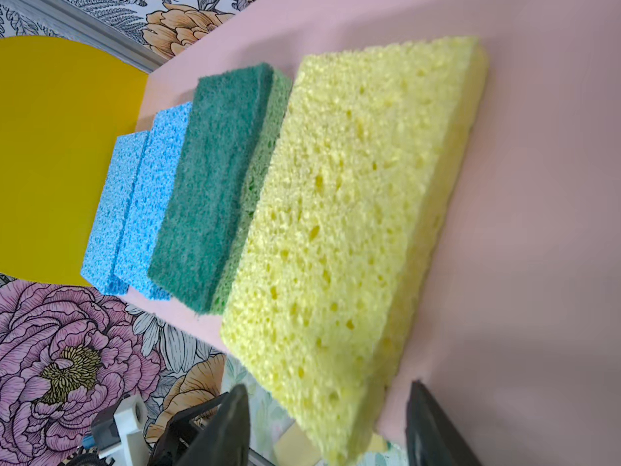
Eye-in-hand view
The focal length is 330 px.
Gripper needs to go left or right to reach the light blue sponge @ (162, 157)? Left
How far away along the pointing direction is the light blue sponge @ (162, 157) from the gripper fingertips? About 164mm
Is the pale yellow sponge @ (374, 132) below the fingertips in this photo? No
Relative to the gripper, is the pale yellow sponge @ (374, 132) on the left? No
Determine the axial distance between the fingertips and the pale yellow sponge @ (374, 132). About 47mm
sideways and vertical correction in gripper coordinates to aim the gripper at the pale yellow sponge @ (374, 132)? 17mm to the right and 59mm up
